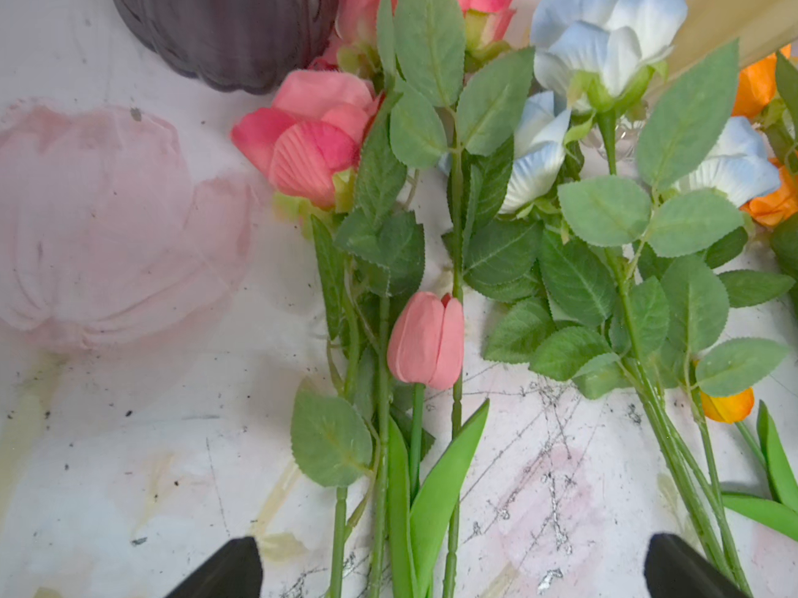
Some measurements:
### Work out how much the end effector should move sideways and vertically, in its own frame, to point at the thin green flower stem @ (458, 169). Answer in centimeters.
The sideways and vertical offset from the gripper's axis to the thin green flower stem @ (458, 169) is 0.3 centimeters right and 5.9 centimeters up.

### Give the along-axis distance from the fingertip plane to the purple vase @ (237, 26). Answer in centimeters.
To be level with the purple vase @ (237, 26), the gripper must still advance 15.0 centimeters.

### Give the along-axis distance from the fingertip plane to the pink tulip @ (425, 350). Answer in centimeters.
To be level with the pink tulip @ (425, 350), the gripper must still advance 10.4 centimeters.

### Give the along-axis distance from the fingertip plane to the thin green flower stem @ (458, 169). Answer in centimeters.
To be level with the thin green flower stem @ (458, 169), the gripper must still advance 16.9 centimeters.

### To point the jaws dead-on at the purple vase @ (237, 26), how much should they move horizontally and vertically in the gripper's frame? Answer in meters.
The alignment correction needed for the purple vase @ (237, 26) in the end effector's frame is 0.092 meters left and 0.116 meters up.

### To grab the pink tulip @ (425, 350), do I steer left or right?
From the hand's current position, the pink tulip @ (425, 350) is to the left.

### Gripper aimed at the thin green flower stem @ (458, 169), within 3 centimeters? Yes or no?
no

